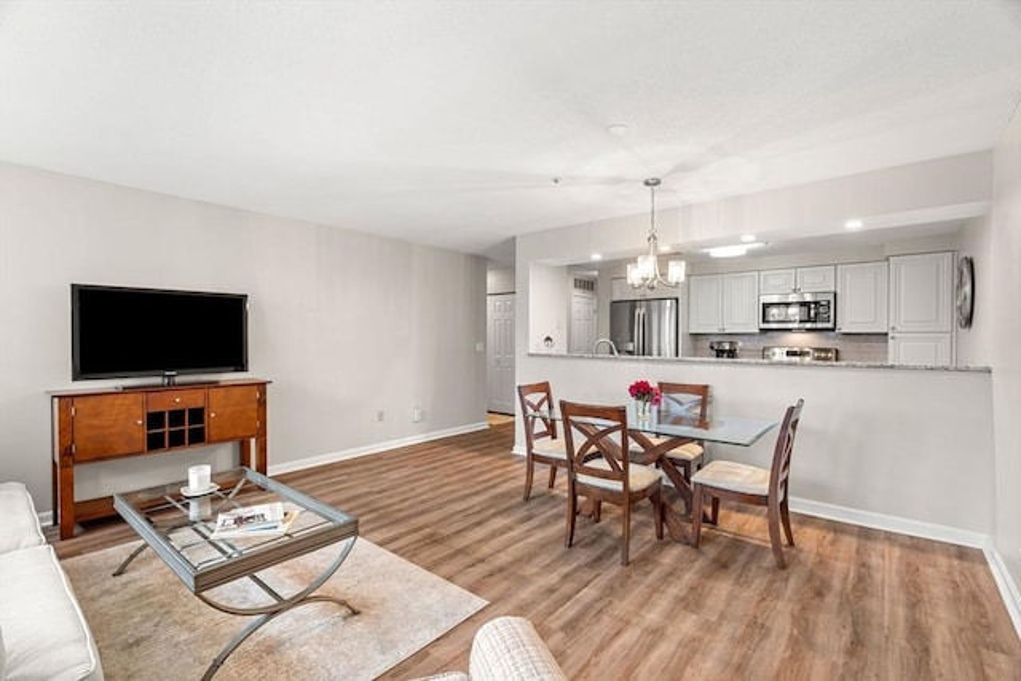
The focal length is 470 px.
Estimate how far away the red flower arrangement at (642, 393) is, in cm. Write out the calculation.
Edges: (628, 392), (661, 392)
Physical size ≈ 24.1 cm
Size in the image = 661 − 628 = 33 px
Distance = focal length × physical size / size in the image = 470 × 24.1 / 33 = 343.2 cm
